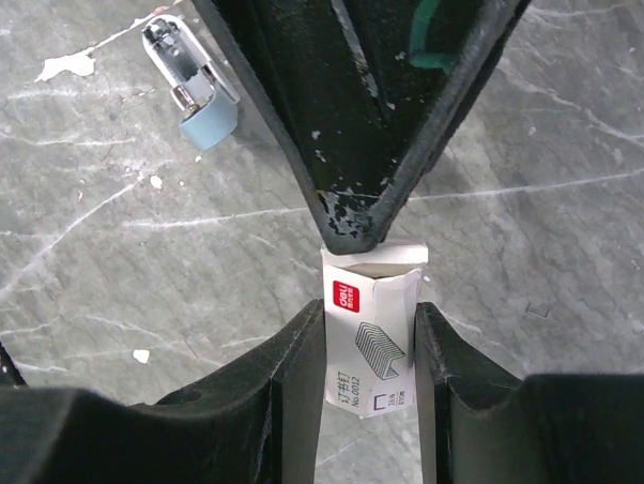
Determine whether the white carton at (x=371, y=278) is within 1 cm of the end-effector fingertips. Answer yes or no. no
